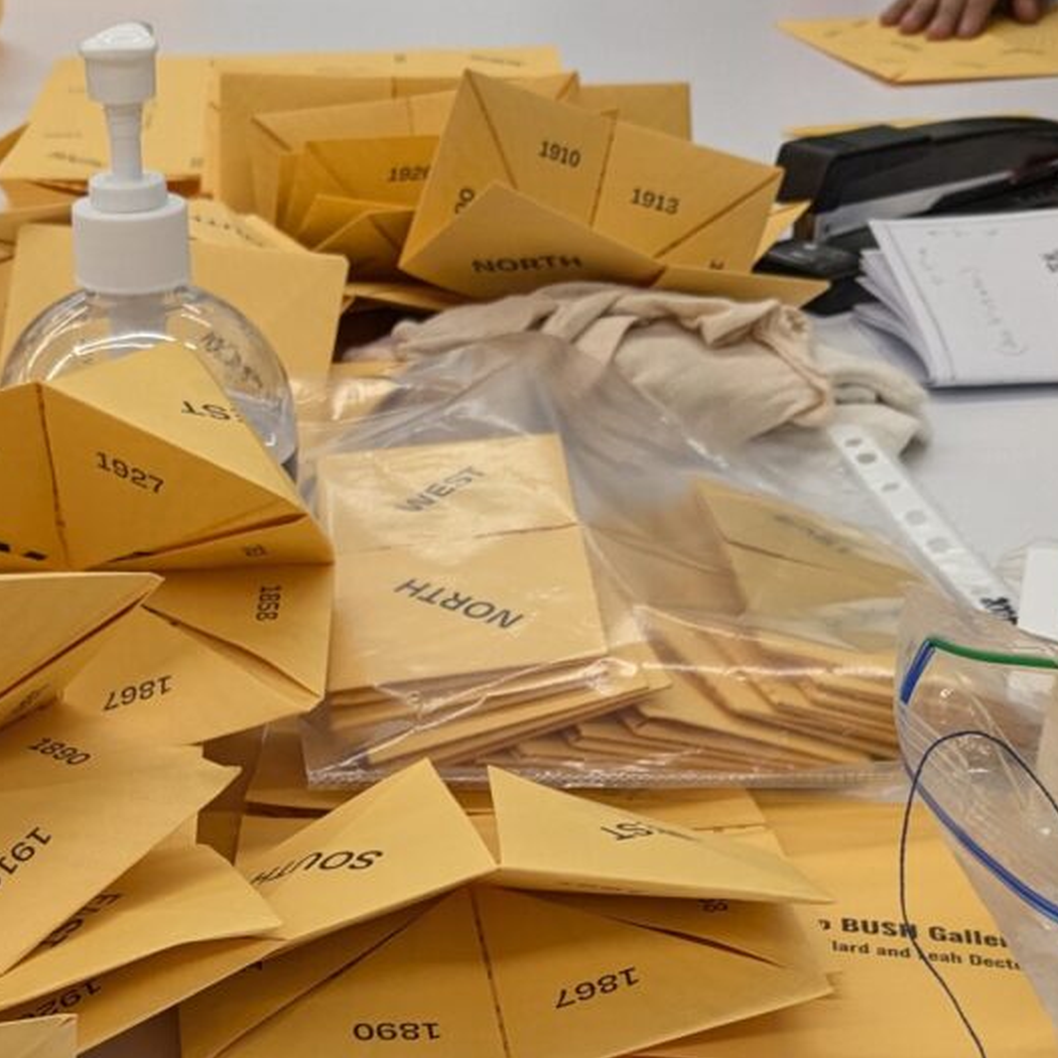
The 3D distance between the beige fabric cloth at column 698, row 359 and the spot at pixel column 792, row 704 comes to 245 mm.
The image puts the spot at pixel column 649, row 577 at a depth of 939 mm.
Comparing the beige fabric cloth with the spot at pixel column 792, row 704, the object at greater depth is the beige fabric cloth.
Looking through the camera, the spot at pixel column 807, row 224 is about 1285 mm away.
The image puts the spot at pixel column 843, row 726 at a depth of 889 mm.
